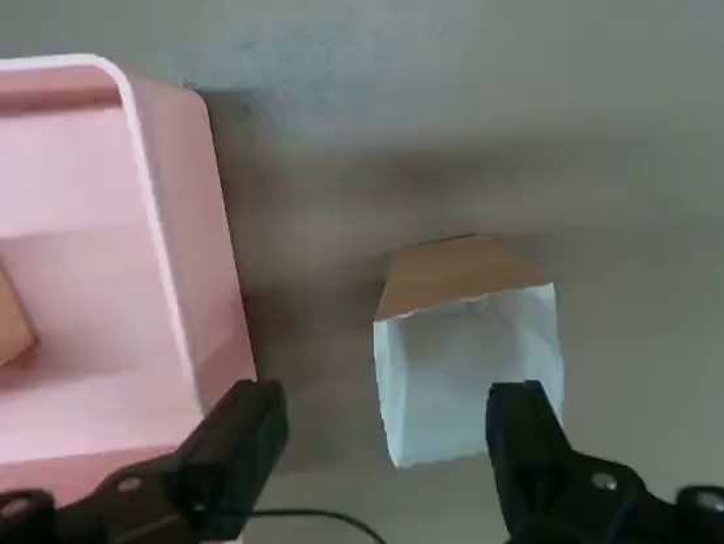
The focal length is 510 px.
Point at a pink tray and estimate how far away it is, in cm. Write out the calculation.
Position in the image: (118, 262)
Edge pixels: (9, 278), (235, 278)
Size in the image = 235 - 9 = 226 px
Physical size ≈ 13.5 cm
Depth = focal length · physical size / size in the image = 510 · 13.5 / 226 = 30.5 cm
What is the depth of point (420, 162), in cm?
29.1
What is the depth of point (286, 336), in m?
0.31
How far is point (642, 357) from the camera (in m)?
0.33
